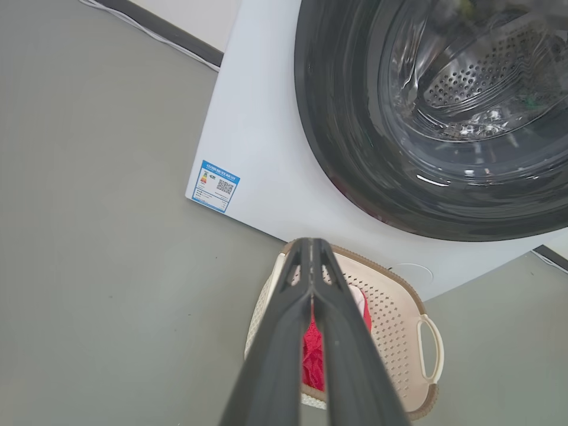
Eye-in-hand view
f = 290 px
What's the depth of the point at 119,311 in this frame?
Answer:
0.460 meters
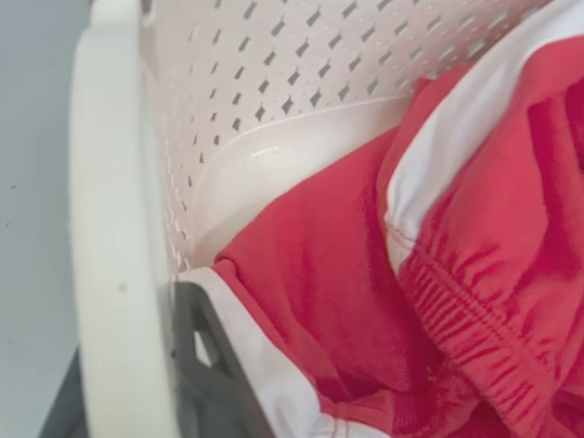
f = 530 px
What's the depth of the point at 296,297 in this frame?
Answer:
0.189 meters
